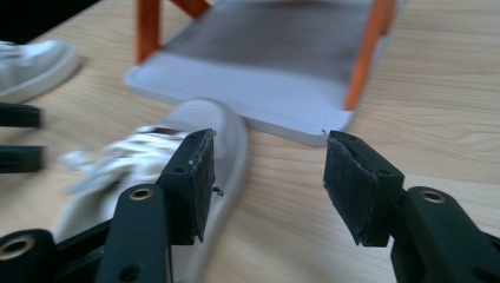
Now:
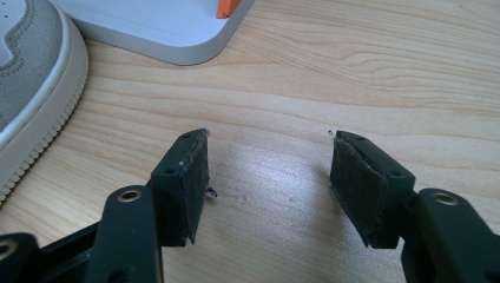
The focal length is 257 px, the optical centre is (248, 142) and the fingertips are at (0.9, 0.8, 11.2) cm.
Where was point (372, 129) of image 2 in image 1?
[496, 205]
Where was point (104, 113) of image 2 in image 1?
[266, 185]
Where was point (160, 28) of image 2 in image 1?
[300, 120]
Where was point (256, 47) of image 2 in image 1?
[374, 130]
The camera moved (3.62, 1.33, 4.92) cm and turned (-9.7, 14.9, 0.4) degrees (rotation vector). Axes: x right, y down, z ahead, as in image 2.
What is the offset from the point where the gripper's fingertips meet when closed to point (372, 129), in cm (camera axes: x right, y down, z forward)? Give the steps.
Match in image 1: (496, 205)
Lens distortion: small
Corrected for the turn = (496, 205) rotated by (9.7, -14.9, -0.4) degrees = (387, 152)
Shift in y = 152 − 129 = 23 px
Pixels from centre = 152 − 142 = 10 px
Depth = (focal length × move down − pixels from centre × move ahead) / shift = (257 × 1.33 − 10 × 4.92) / 23 = (341.81 − 49.2) / 23 = 292.61 / 23 = 12.7 cm
Right of the camera = (x − centre x) × depth / focal length = (372 − 248) × 12.7 / 257 = 6.1 cm
Down from the camera = (y − centre y) × depth / focal length = (129 − 142) × 12.7 / 257 = -0.6 cm
From the fingertips = (right, down, depth) − fingertips = (6.1, -0.6, 12.7) − (0.9, 0.8, 11.2) = (5.2, -1.4, 1.5) cm
If I closed now, would that point be between the fingertips? no
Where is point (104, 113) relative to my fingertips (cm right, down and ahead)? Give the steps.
Match in image 1: (266, 185)
Lens distortion: small
Corrected for the turn = (266, 185) rotated by (9.7, -14.9, -0.4) degrees = (199, 141)
Shift in x = 199 − 104 = 95 px
Pixels from centre = 199 − 248 = -49 px
Depth = (focal length × move right − pixels from centre × move ahead) / shift = (257 × 3.62 − (-49) × 4.92) / 95 = (930.34 − (-241.08)) / 95 = 1171.42 / 95 = 12.3 cm
Right of the camera = (x − centre x) × depth / focal length = (104 − 248) × 12.3 / 257 = -6.9 cm
Down from the camera = (y − centre y) × depth / focal length = (113 − 142) × 12.3 / 257 = -1.4 cm
From the fingertips = (right, down, depth) − fingertips = (-6.9, -1.4, 12.3) − (0.9, 0.8, 11.2) = (-7.8, -2.2, 1.1) cm
If I closed now, would that point be between the fingertips? no
